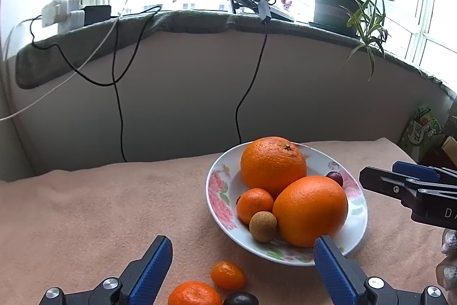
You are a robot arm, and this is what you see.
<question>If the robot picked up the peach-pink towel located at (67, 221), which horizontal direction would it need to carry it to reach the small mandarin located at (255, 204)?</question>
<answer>right</answer>
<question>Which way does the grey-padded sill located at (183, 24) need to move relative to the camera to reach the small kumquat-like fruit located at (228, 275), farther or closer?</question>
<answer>closer</answer>
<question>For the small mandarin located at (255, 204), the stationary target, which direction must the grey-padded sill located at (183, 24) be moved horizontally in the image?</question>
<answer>right</answer>
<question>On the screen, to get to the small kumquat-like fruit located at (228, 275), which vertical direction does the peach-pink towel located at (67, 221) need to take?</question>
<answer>down</answer>
